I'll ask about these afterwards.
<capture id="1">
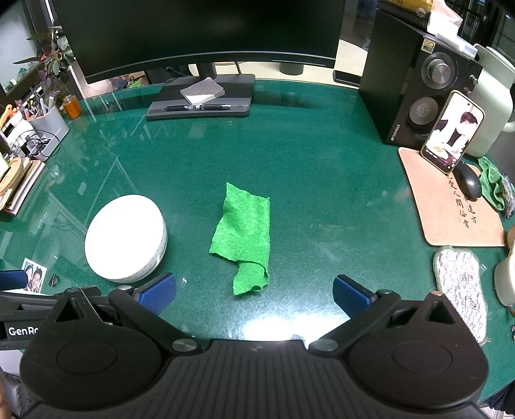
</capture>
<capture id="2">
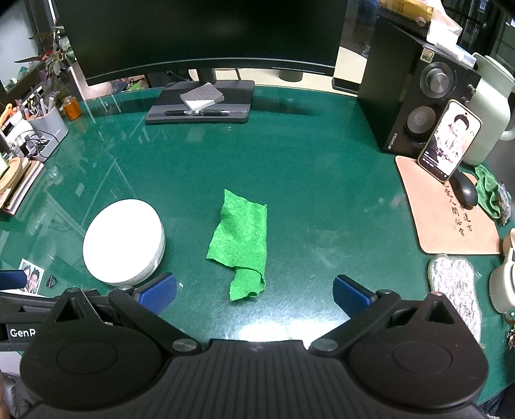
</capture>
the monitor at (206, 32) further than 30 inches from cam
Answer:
no
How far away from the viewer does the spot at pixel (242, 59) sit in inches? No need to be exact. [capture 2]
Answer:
14 inches
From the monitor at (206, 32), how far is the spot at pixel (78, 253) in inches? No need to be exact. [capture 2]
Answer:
16 inches
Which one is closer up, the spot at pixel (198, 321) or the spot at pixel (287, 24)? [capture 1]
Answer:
the spot at pixel (198, 321)
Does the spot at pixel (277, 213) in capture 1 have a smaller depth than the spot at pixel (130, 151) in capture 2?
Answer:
yes
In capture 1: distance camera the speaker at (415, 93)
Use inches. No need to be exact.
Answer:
11 inches
